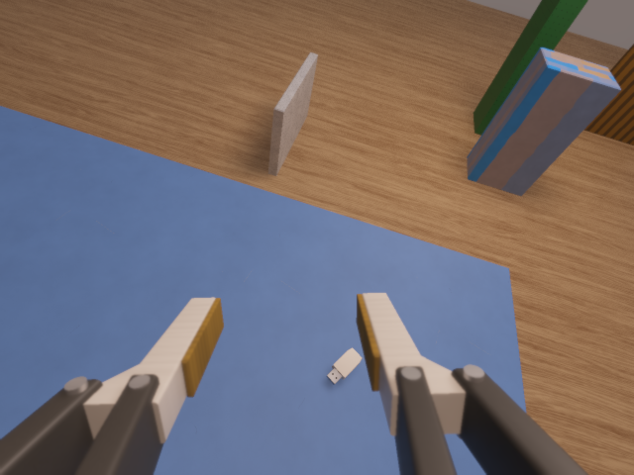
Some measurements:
How far off is the USB stick at (344, 365) from whoever took this picture?
A) 1.64 m
B) 3.43 m
C) 0.78 m
D) 0.37 m
-> D)
What distance separates pixel (334, 231) from the camera?
A) 4.32 m
B) 2.10 m
C) 1.02 m
D) 0.49 m
-> D)
Okay, pixel (337, 414) versus pixel (52, 195): which one's closer to the camera?
A) pixel (337, 414)
B) pixel (52, 195)
-> A)
Range to pixel (117, 30)?
A) 3.32 m
B) 2.09 m
-> B)
I'm wondering how far the USB stick at (344, 365) is from pixel (52, 195).
A) 0.24 m
B) 0.43 m
-> B)
